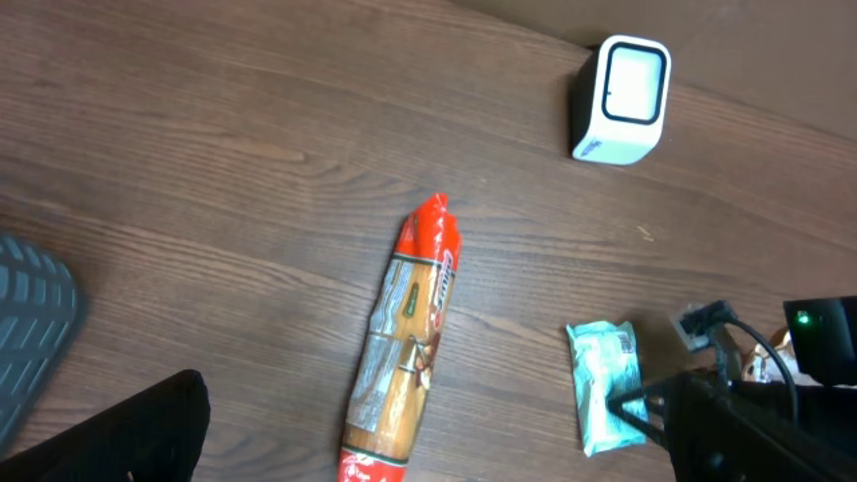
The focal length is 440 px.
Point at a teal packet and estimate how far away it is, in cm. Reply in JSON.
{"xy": [603, 340], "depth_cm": 46.1}
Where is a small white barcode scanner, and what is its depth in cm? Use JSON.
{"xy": [623, 75], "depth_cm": 47.5}
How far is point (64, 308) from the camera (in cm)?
36.1
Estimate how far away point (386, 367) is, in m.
0.39
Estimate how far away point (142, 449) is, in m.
0.07
